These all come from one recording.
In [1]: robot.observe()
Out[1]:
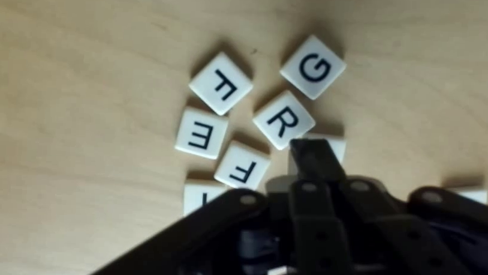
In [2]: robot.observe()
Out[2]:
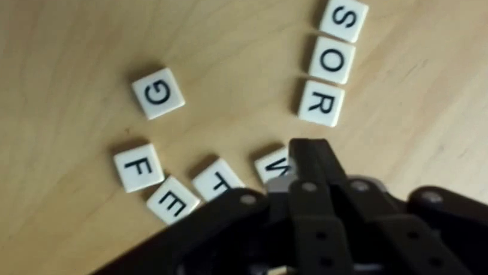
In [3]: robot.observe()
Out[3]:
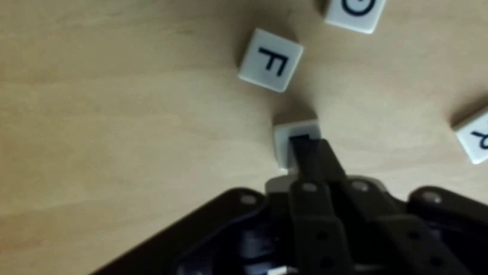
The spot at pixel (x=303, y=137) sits 17cm from the camera.
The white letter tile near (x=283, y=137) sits 17cm from the camera.
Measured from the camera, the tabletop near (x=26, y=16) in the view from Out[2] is 19cm away.
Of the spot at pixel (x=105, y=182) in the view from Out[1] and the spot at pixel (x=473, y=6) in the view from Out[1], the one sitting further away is the spot at pixel (x=105, y=182) in the view from Out[1].
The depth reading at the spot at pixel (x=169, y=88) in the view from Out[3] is 16cm.
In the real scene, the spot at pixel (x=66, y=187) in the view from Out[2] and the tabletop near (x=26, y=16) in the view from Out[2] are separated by 8cm, point to point.
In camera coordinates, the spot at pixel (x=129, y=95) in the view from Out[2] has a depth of 20cm.
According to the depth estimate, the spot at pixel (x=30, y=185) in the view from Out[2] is 20cm from the camera.
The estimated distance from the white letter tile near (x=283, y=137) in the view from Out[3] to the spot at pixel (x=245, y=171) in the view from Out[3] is 2cm.
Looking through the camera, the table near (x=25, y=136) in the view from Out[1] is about 18cm away.
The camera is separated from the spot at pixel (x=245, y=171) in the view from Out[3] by 18cm.
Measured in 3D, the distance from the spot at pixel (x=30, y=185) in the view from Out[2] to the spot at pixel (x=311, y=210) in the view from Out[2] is 14cm.
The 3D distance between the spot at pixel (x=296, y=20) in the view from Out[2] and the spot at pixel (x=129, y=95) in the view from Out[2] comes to 8cm.
